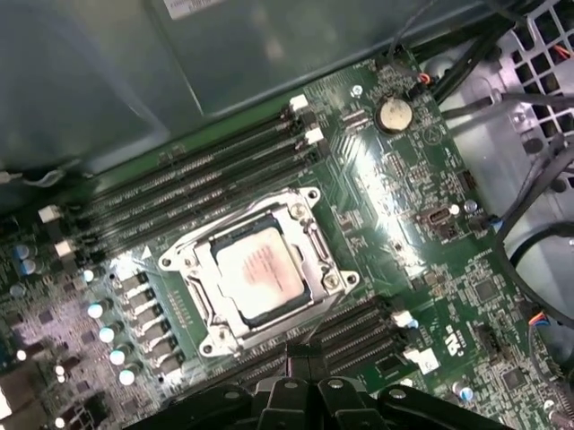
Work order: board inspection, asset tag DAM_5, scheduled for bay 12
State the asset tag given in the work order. DAM_5
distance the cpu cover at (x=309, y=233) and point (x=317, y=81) Looks like 9.3cm.
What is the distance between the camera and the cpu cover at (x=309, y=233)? 20.7cm or so.
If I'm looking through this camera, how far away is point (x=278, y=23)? I'd estimate 14.0cm.
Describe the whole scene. A green circuit board with a processor in a metal socket frame sits inside a metal case. Long dark memory slots run on either side of the socket, and a round coin battery is near the top. Black cables run along the right side, and a dark gripper reaches in from the bottom.
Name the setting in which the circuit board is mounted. Inside an open metal computer case
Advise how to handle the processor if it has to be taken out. Hold it by its edges and lift straight up.
